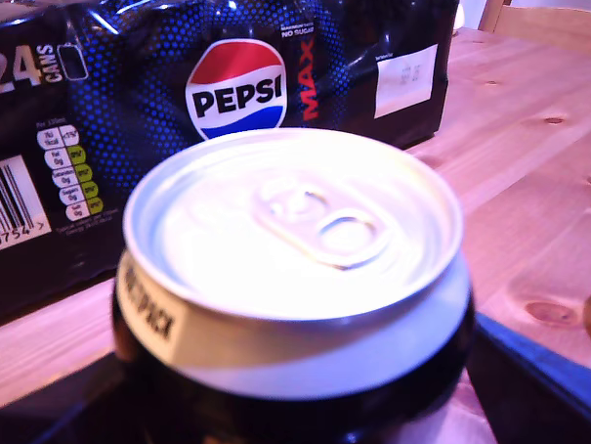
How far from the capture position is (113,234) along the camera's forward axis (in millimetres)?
211

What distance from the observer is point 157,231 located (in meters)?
0.089

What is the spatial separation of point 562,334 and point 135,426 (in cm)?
18.1

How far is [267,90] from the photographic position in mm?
234

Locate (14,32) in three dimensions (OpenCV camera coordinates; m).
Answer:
(-0.100, -0.067, 0.160)

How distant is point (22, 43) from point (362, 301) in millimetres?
160

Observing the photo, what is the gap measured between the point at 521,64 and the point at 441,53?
0.275m

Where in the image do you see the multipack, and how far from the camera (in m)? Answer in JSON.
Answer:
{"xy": [233, 96], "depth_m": 0.223}

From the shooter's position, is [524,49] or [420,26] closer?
[420,26]

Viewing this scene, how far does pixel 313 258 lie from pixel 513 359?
0.054 m

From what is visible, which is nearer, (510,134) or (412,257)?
(412,257)

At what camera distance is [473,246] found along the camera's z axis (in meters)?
0.244

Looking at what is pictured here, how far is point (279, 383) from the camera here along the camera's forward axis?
6.9cm

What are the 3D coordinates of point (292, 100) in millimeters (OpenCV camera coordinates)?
(-2, -68, 247)

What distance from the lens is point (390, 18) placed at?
27.1 centimetres

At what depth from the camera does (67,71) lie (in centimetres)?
17.5

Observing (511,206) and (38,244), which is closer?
(38,244)

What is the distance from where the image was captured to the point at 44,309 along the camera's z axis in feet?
0.677
